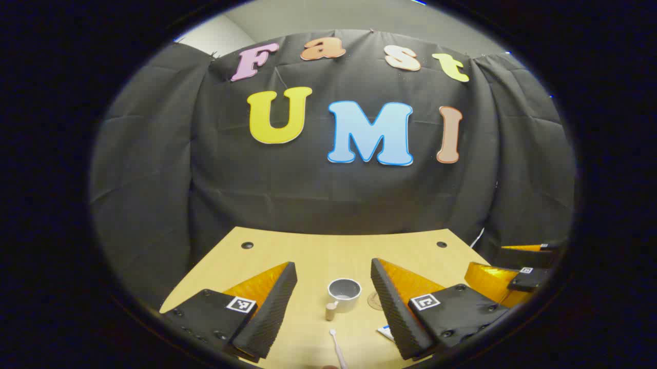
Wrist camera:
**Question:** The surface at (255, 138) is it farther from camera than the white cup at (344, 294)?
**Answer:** yes

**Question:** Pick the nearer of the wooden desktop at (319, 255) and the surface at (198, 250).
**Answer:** wooden desktop at (319, 255)

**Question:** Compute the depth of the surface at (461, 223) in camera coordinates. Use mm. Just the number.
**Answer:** 669

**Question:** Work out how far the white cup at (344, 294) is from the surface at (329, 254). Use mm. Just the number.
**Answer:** 252

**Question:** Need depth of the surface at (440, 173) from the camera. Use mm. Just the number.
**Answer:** 662

